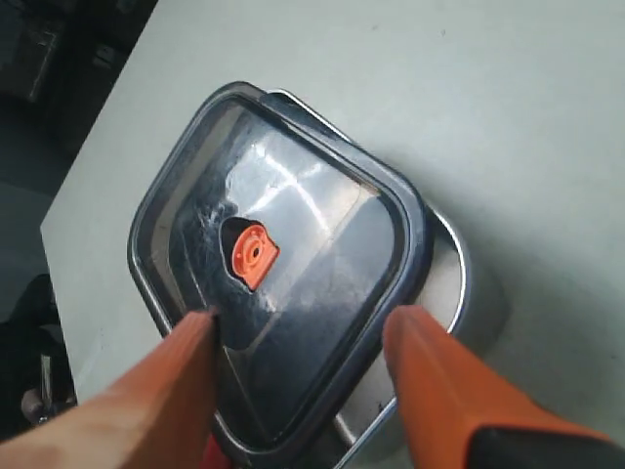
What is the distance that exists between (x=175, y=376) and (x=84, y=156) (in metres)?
0.826

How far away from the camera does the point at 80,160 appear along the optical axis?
0.830 meters

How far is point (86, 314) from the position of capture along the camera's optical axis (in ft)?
1.963

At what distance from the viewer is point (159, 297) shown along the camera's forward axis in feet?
1.005

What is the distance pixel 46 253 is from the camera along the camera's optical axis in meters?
0.799

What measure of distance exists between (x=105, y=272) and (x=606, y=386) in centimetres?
54.6

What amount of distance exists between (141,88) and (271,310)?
0.586 metres

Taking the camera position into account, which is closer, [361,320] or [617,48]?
[361,320]

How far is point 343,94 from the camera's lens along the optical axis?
0.375m

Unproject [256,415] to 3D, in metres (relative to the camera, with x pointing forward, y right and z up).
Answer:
(0.231, -0.026, -0.096)

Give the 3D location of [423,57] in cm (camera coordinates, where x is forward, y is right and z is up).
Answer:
(32.6, 7.6, 10.5)

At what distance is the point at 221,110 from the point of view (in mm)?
338

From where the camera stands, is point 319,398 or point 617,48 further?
point 617,48

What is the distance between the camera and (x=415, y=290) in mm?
194

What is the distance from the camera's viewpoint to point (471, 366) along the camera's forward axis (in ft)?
0.289

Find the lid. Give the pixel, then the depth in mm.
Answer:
[313,224], 239 mm

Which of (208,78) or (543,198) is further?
(208,78)

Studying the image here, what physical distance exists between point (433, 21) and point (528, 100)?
0.347 ft
